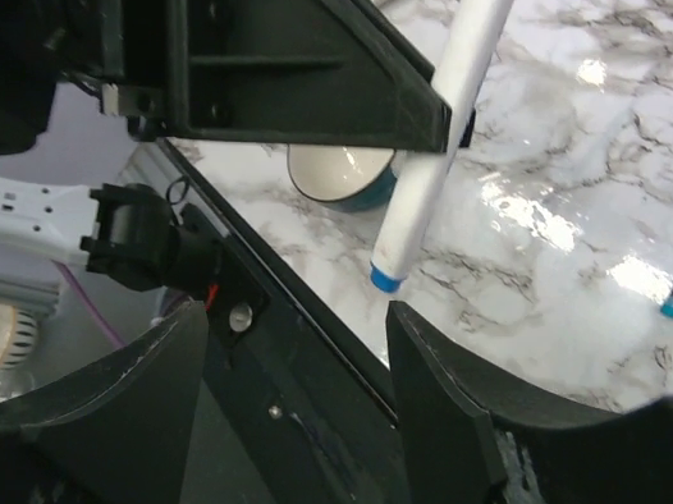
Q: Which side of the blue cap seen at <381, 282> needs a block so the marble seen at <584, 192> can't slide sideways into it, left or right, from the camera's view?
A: right
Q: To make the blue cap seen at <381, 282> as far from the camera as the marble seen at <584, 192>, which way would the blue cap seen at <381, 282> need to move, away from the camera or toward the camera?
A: away from the camera
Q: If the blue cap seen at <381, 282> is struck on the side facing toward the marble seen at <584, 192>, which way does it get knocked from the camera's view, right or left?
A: left
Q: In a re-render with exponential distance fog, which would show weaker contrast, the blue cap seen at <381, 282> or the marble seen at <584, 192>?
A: the marble
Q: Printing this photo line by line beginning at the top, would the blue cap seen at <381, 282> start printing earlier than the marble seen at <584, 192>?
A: no
